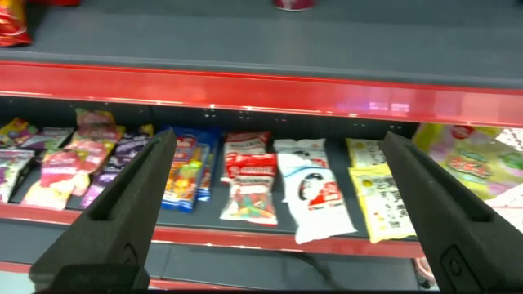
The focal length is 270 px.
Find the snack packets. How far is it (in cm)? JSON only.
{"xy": [244, 180], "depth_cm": 64.6}
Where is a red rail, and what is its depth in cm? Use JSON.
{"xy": [261, 86], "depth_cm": 28.7}
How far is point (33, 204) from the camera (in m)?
0.653
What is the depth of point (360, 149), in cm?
72.3
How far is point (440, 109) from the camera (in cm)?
28.2
